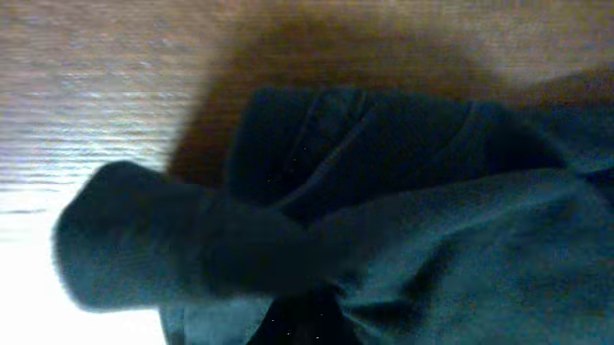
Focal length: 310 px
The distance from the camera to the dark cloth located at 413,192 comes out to 0.089 metres.
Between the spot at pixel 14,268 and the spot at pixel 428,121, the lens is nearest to the spot at pixel 428,121.
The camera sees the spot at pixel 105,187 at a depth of 0.087 metres.
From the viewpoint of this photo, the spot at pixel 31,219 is 0.095 metres away.
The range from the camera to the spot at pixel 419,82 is 0.081 metres.
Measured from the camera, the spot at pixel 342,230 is 0.089 metres away.
